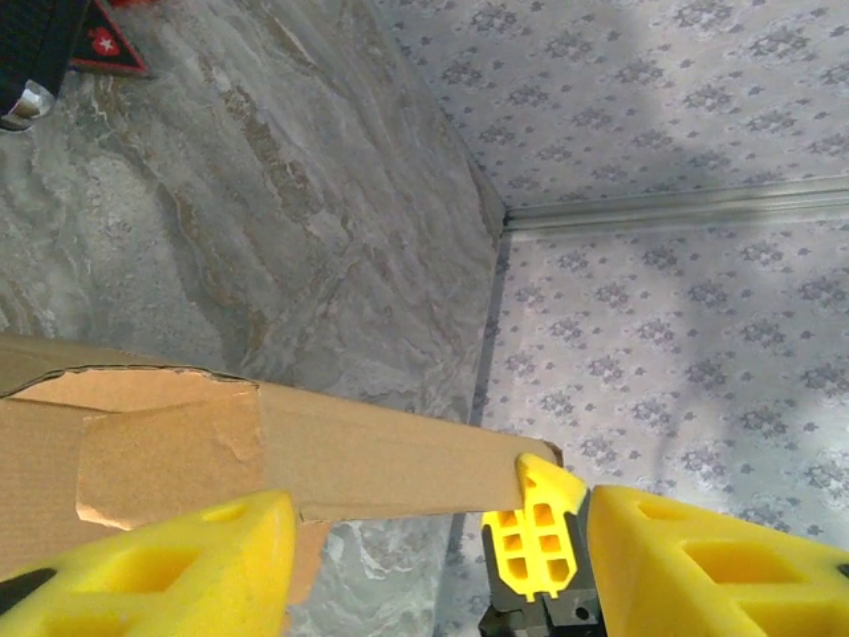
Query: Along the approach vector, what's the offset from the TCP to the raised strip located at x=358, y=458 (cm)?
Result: about 6 cm
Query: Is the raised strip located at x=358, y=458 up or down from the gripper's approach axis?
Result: down
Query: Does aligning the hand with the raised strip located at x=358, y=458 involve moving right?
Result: no
